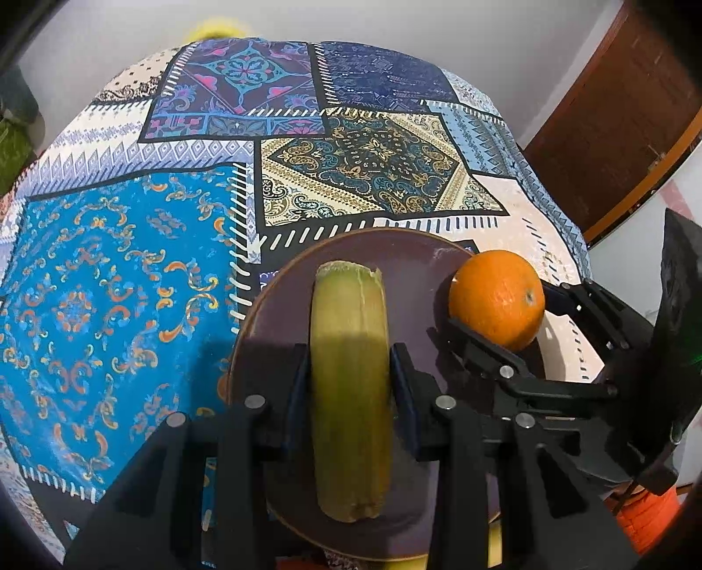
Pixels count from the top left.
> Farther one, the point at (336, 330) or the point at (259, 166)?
My answer is the point at (259, 166).
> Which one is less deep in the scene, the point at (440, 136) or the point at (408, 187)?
That would be the point at (408, 187).
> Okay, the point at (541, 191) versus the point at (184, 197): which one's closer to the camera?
The point at (184, 197), I think.
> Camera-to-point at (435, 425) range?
About 0.070 m from the camera.
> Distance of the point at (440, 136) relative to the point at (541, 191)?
roughly 0.192 m
